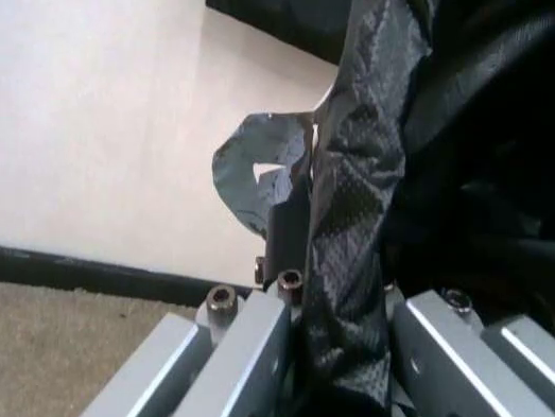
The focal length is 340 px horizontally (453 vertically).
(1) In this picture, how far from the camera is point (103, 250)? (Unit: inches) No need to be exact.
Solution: 22
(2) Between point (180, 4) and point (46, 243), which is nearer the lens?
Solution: point (180, 4)
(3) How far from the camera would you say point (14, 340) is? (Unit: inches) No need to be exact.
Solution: 20
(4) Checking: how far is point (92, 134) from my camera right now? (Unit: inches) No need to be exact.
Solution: 18
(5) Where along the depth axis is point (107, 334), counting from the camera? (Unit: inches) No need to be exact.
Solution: 22
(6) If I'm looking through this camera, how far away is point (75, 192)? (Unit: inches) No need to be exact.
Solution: 20
